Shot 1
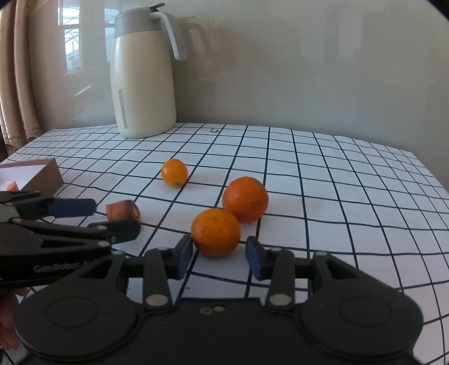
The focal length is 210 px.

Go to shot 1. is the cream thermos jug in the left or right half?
left

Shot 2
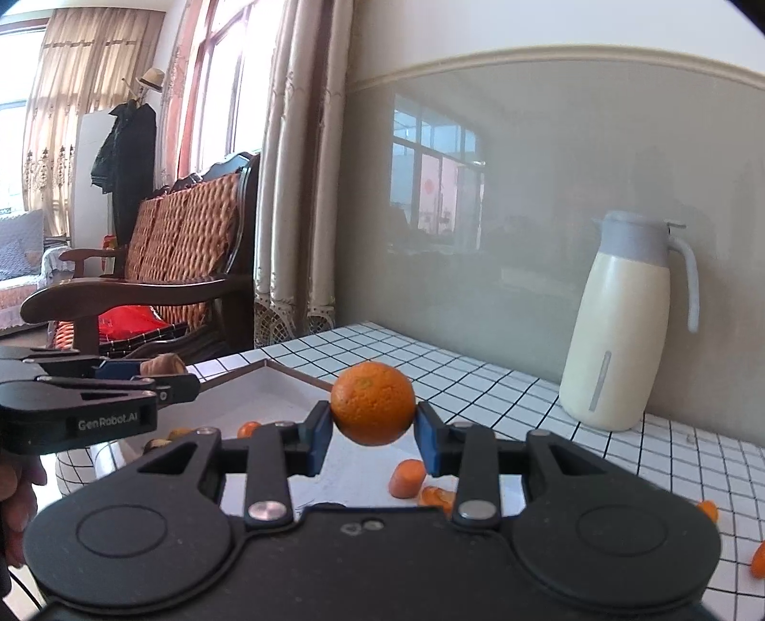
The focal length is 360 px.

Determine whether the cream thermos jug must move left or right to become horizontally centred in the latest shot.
left

